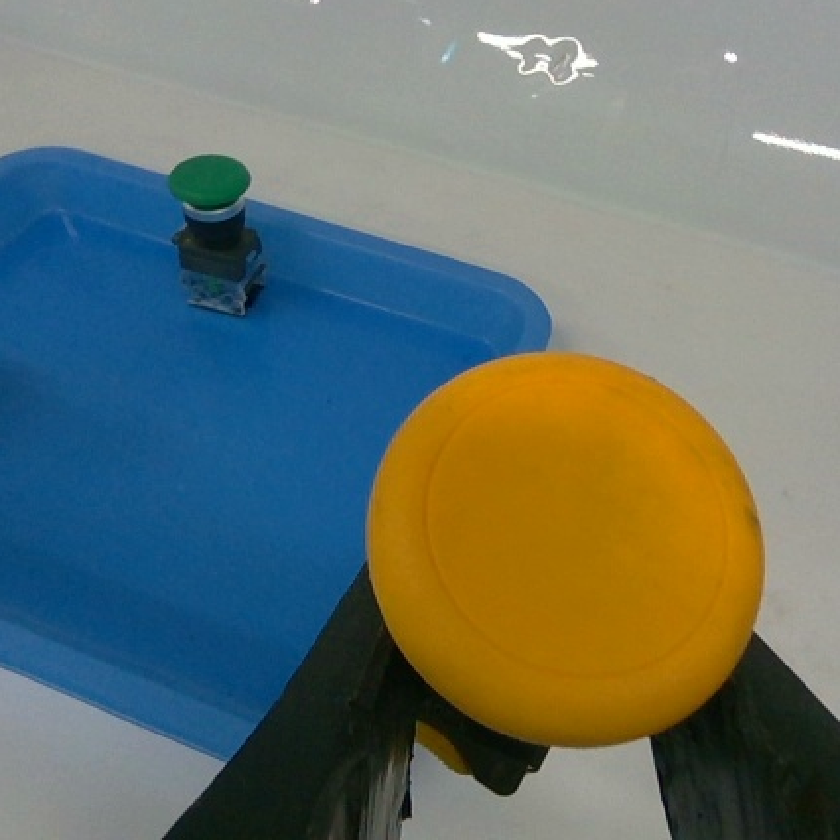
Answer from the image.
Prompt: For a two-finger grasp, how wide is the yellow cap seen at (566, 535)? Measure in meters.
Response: 0.037 m

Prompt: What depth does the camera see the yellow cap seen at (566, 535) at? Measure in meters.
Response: 0.072 m

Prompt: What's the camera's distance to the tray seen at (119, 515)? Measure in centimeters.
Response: 32.9 cm

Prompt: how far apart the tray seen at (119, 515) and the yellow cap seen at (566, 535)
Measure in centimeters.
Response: 30.0 cm

